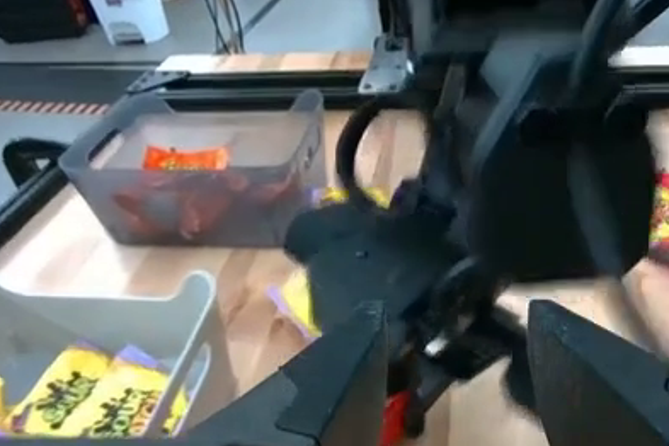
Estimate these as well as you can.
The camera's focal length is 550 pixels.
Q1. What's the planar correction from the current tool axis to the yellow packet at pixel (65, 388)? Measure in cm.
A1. Move 21.3 centimeters left and 14.5 centimeters down.

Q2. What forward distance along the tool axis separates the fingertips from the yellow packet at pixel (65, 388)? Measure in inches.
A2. That'd be 6.8 inches.

